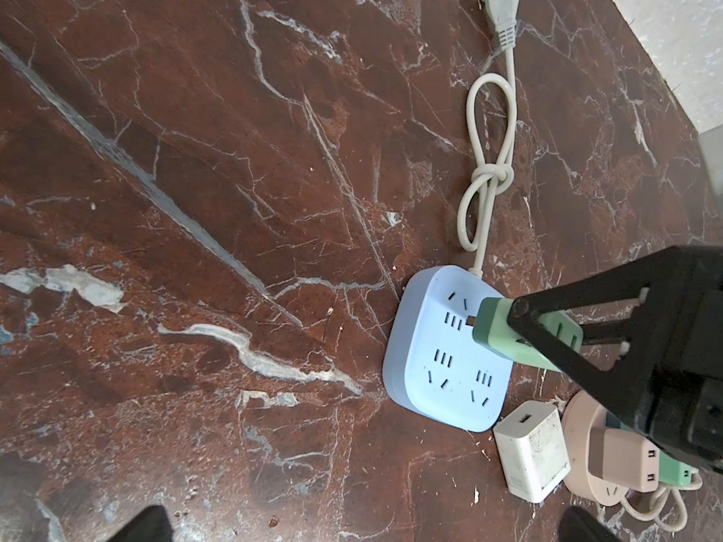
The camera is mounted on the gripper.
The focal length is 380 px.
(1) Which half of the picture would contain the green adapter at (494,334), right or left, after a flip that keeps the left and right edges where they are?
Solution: right
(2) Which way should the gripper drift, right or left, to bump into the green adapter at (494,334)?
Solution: right
